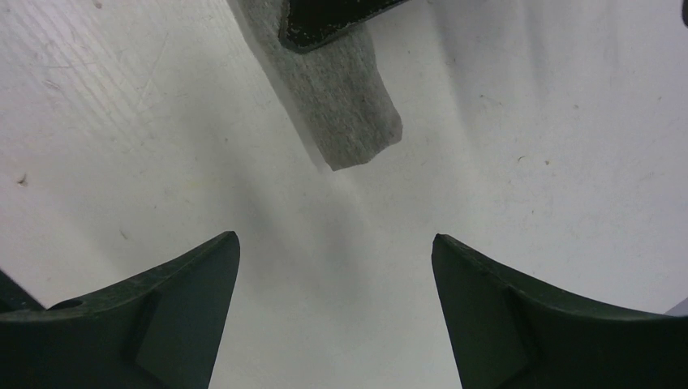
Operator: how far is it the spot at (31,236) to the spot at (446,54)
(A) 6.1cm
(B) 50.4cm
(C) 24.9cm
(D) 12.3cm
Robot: (C)
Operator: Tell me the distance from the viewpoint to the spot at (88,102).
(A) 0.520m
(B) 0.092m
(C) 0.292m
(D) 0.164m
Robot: (D)
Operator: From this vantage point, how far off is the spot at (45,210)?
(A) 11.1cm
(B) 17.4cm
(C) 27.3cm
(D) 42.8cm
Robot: (B)
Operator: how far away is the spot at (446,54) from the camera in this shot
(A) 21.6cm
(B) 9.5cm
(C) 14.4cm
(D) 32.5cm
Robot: (A)
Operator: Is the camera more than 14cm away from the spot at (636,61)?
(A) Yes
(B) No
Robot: (A)
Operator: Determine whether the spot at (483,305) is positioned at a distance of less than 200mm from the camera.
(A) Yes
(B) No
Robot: (A)
